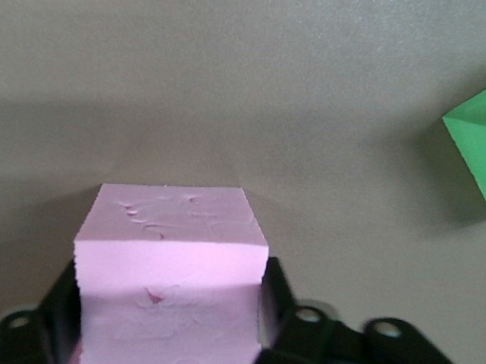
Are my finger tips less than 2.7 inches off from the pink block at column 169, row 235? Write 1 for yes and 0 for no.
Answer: 1
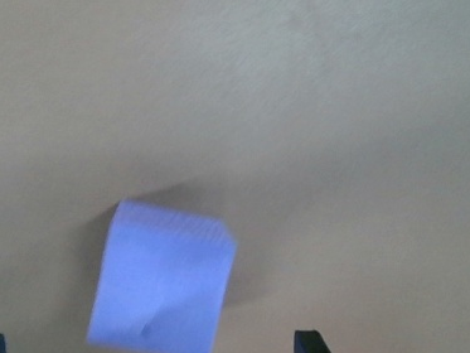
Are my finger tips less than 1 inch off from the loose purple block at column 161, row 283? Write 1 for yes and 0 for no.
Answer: 0
